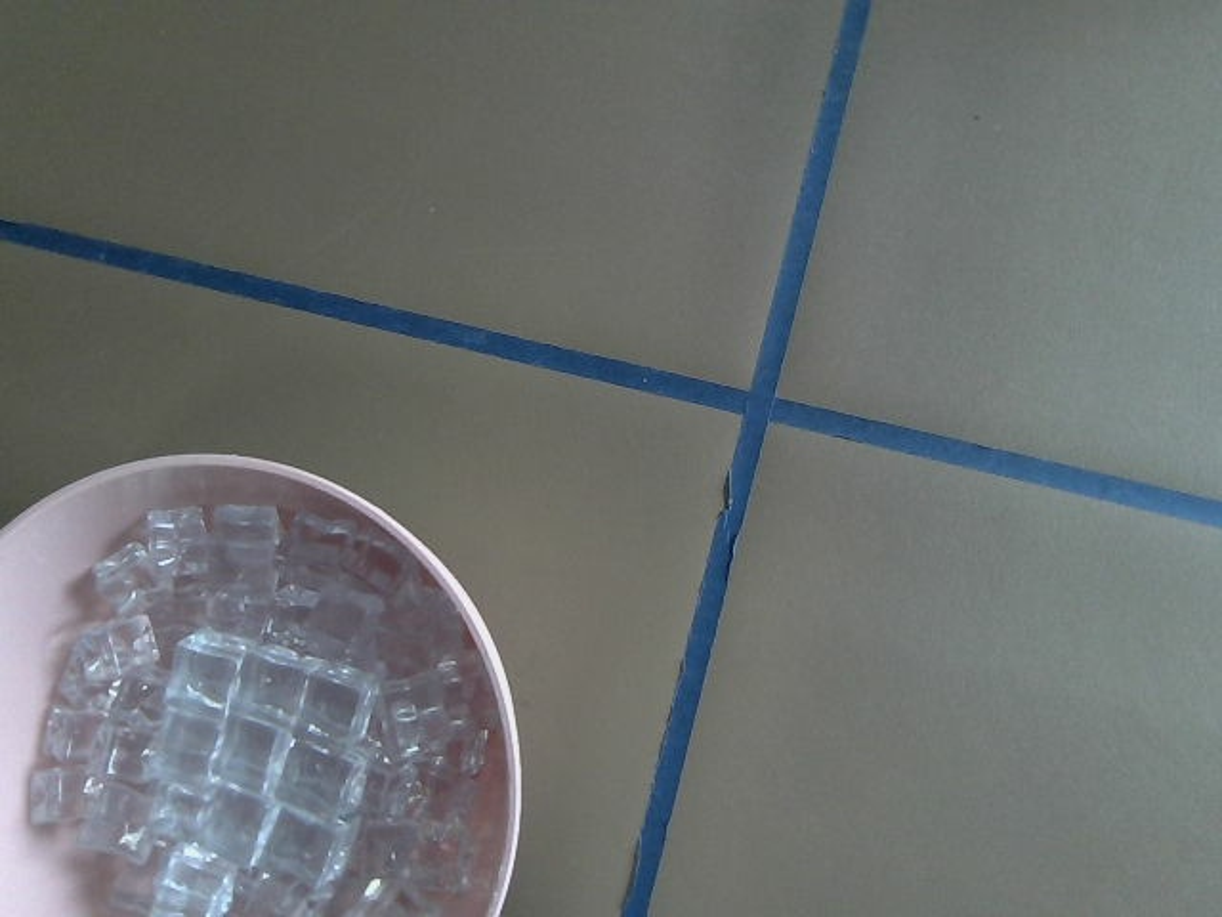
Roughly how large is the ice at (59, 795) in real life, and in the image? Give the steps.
True size ≈ 2.2 cm
Endpoints: (29, 795), (86, 795)
Size in the image = 86 − 29 = 57 px
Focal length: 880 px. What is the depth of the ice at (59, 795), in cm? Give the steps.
Depth = focal length × true size ÷ size in the image = 880 × 2.2 ÷ 57 = 34.0 cm
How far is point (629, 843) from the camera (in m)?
0.354
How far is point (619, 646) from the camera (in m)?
0.358
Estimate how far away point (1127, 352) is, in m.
0.351
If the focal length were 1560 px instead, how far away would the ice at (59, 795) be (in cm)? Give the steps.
Depth = focal length × true size ÷ size in the image = 1560 × 2.2 ÷ 57 = 60.2 cm
